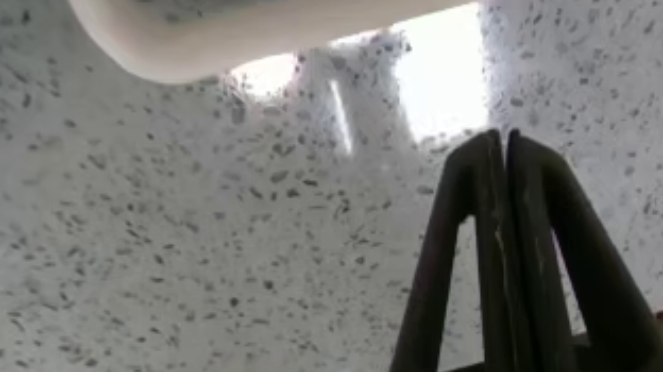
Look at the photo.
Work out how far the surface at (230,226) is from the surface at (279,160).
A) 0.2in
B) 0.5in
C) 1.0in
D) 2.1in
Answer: C)
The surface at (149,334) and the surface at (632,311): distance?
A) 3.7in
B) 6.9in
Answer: B)
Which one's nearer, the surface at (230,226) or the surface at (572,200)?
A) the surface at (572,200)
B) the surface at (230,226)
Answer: A)
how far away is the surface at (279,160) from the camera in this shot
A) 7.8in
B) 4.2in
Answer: A)
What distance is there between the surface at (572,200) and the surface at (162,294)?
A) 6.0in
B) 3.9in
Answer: A)
